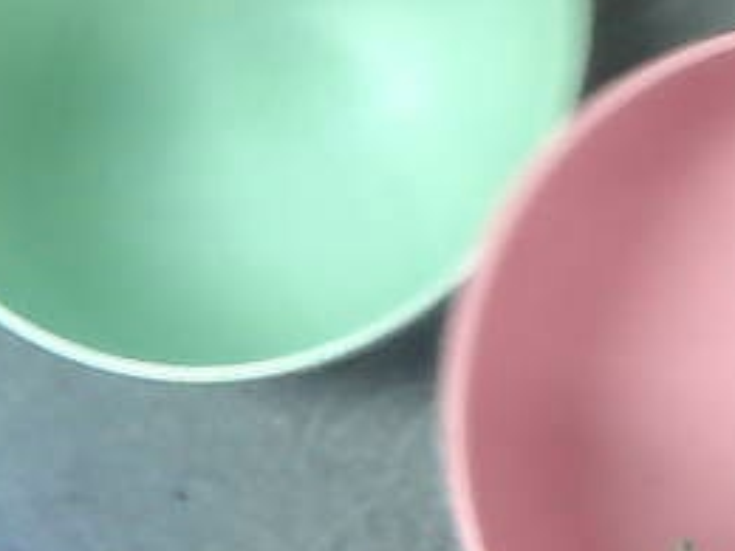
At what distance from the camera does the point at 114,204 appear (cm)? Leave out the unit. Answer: 32.2
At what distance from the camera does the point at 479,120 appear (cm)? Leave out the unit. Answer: 29.8
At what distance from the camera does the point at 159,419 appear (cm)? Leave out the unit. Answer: 31.5
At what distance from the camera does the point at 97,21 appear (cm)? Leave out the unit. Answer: 32.1
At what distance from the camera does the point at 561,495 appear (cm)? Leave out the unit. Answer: 26.6
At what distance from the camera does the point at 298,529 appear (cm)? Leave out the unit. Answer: 30.5
